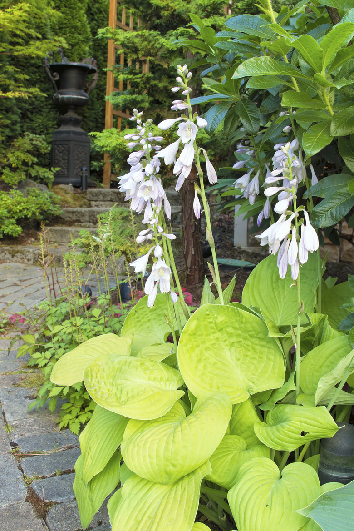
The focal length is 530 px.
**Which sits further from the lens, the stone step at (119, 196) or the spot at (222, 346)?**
the stone step at (119, 196)

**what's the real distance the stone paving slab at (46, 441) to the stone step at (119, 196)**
11.2 feet

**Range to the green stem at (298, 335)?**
4.0 feet

